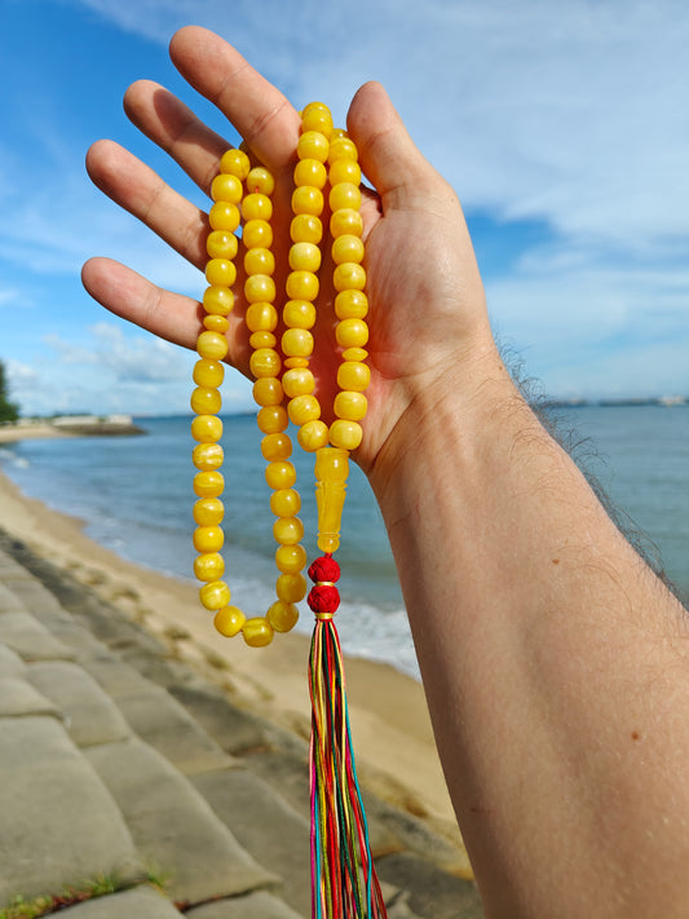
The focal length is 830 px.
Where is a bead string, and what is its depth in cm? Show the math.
Position in the image: (281, 370)
Opposite edges: (261, 645), (308, 106)
Size in pixels = √((308 - 261)² + (645 - 106)²) = 541 px
Physical size ≈ 23.0 cm
Depth = focal length × physical size / size in pixels = 830 × 23.0 / 541 = 35.3 cm
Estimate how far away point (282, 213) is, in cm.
38.5
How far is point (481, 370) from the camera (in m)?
0.336
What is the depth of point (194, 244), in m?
0.389
